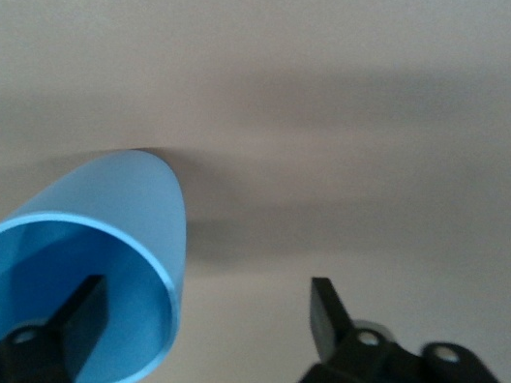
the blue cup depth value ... 12.7 cm
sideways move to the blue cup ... 3.2 cm to the left
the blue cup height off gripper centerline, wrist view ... 4.1 cm up
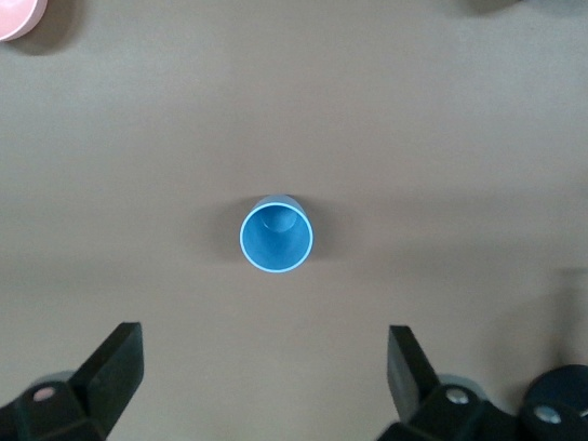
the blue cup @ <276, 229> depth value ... 55.7 cm
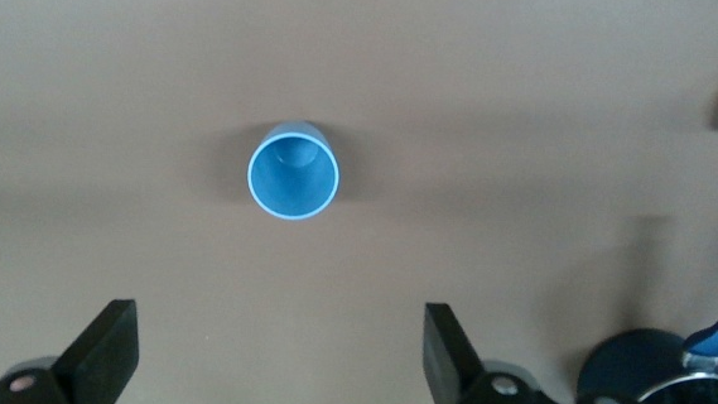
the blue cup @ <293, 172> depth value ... 52.1 cm
